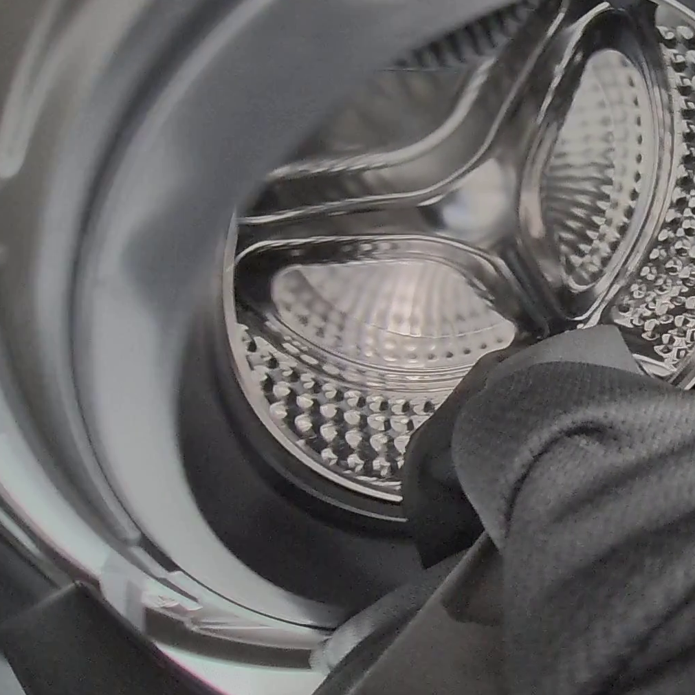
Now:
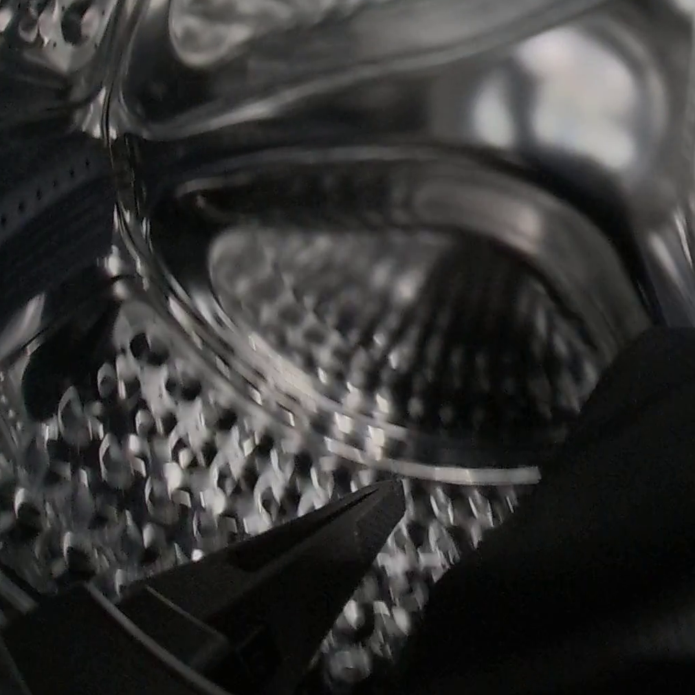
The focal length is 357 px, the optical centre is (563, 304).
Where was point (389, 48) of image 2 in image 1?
[384, 186]
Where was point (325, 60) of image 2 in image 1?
[351, 190]
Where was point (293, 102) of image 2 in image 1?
[335, 208]
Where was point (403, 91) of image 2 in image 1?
[393, 205]
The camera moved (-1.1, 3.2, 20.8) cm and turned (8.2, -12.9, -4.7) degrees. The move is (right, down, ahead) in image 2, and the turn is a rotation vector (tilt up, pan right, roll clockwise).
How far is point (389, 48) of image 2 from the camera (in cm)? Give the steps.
Match in image 1: (384, 186)
Lens distortion: too large to triangulate
Depth by eye ~ 11.4 cm
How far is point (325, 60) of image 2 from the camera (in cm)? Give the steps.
Match in image 1: (351, 190)
Lens distortion: too large to triangulate
Depth by eye ~ 11.3 cm
